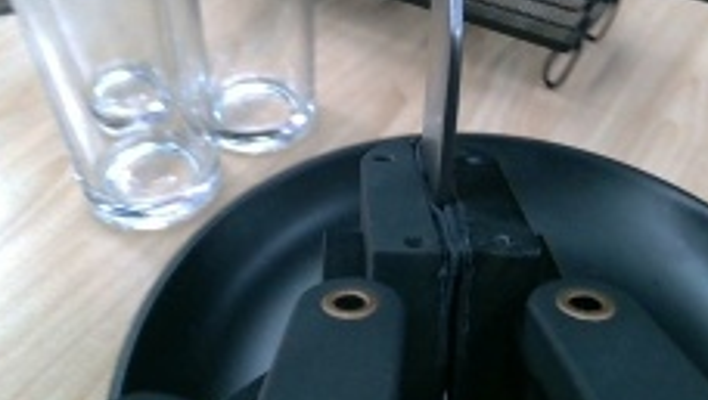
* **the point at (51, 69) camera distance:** 22.5 cm.
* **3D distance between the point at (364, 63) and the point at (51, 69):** 18.4 cm.
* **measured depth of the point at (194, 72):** 24.3 cm.
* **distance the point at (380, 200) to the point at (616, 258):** 17.2 cm.
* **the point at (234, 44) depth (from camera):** 26.9 cm.
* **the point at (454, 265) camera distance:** 8.4 cm.
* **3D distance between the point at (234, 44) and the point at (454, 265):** 20.8 cm.
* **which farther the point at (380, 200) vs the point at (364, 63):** The point at (364, 63).
